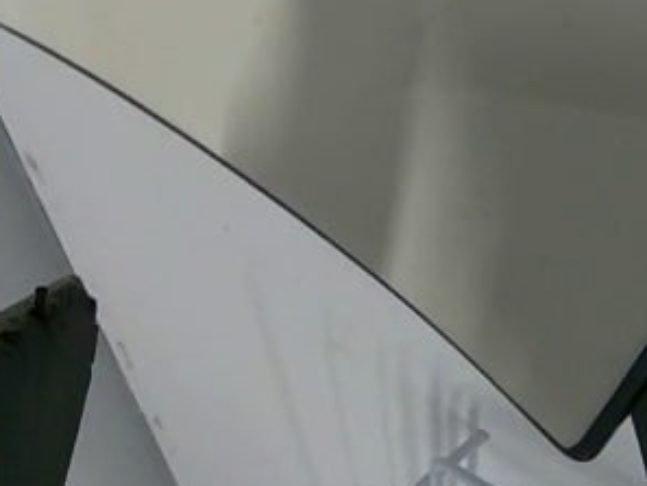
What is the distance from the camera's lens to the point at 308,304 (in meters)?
0.269

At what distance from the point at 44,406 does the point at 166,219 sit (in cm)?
17.3

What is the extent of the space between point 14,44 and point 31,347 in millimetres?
187

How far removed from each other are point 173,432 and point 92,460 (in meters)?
0.155

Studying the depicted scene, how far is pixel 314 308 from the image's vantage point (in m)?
0.269

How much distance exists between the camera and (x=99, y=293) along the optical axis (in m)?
0.419

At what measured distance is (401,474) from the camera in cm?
31.9

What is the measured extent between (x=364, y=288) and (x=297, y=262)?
26mm

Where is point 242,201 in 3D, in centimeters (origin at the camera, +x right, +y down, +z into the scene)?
(-2.3, -1.2, 24.9)

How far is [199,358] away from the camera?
1.268 feet

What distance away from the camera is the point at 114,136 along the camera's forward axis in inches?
10.90

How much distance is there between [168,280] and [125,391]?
11.50 inches

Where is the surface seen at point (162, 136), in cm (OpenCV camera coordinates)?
(-4.7, -3.2, 25.3)

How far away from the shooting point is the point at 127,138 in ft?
0.891

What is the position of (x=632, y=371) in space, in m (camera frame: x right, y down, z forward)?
(0.044, 0.018, 0.121)

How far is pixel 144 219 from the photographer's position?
0.310 metres

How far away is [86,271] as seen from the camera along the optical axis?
0.411 m
